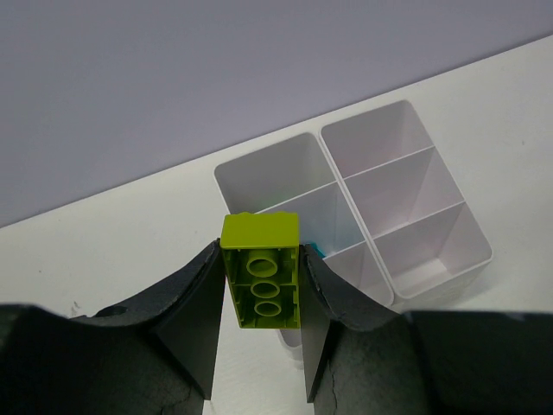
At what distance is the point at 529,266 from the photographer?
33.6 cm

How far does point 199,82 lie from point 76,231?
0.248 metres

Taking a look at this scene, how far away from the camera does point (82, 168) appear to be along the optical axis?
43.8cm

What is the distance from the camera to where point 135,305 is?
3.15 inches

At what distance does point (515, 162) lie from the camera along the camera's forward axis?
42.0 cm

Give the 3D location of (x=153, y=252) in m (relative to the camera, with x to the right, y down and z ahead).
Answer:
(-0.145, 0.050, 0.401)

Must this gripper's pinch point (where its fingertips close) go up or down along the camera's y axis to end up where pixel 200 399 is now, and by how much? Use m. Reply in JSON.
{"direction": "down", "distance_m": 0.038}

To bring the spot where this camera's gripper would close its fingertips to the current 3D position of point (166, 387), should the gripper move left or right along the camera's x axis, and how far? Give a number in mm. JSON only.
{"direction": "left", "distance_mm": 17}

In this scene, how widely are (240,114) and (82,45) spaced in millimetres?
199

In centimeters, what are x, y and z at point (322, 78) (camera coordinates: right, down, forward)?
(6.7, -18.5, 47.4)

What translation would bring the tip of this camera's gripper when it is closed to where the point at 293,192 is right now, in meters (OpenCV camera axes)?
(0.024, -0.035, 0.196)

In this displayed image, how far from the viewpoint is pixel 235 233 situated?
13.6 centimetres

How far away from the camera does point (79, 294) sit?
37.8 centimetres

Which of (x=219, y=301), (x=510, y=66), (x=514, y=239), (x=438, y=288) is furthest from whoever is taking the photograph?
(x=510, y=66)

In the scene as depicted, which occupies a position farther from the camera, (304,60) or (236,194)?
(304,60)

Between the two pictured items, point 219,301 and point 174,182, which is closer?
point 219,301

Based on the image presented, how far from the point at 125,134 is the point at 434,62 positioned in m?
0.475

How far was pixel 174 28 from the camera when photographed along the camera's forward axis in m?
0.359

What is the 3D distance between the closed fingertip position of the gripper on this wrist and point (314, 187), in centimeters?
19.9

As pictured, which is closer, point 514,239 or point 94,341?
point 94,341

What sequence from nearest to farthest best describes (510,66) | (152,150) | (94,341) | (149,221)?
(94,341) < (149,221) < (152,150) < (510,66)

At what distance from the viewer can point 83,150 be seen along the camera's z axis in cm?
42.0

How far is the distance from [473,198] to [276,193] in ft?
0.785

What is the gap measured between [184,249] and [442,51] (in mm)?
485

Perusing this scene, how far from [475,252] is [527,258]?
9.5 centimetres

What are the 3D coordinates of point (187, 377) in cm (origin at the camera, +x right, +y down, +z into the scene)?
(-2.2, 4.3, 8.6)

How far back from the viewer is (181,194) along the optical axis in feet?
1.484
